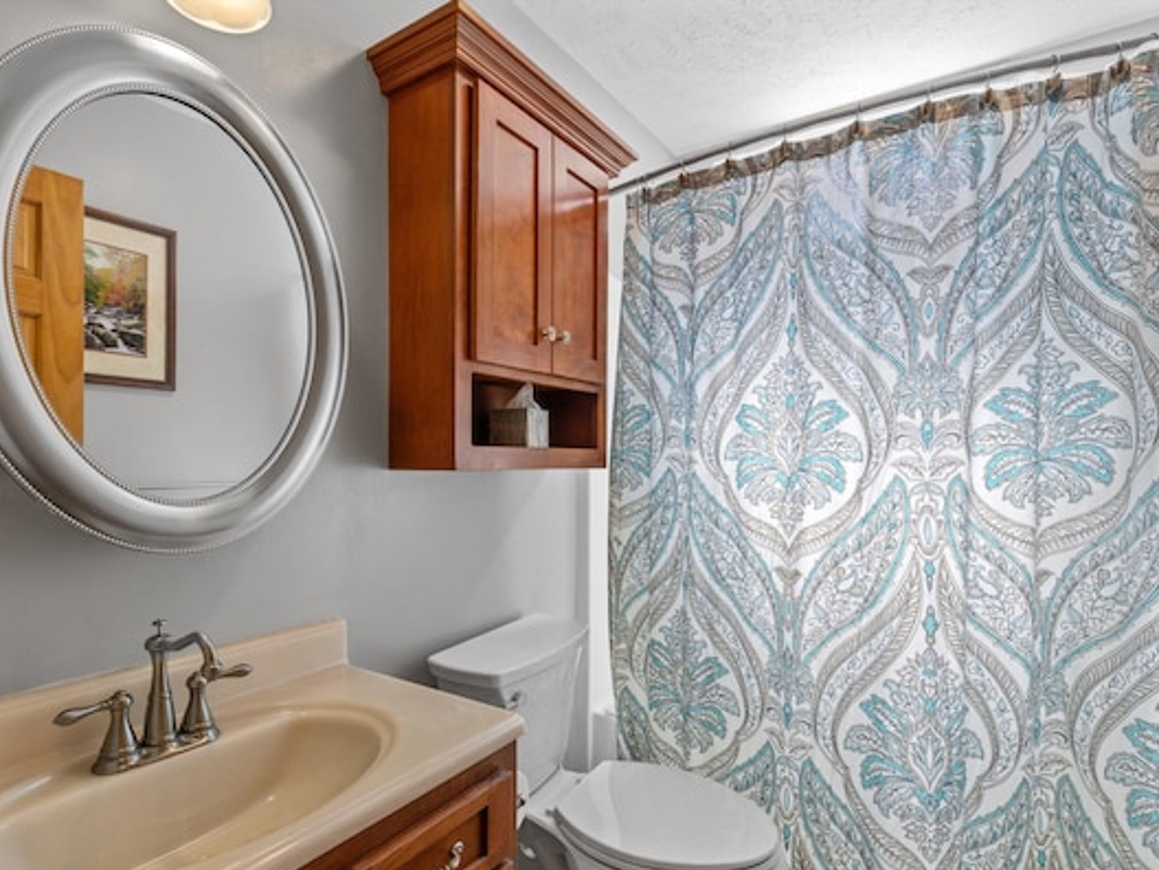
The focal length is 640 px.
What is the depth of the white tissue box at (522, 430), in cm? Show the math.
Endpoints: (488, 427), (548, 427)
Actual size: about 13.9 cm
Apparent size = 548 - 488 = 60 px
Distance = focal length * actual size / apparent size = 640 * 13.9 / 60 = 148.3 cm
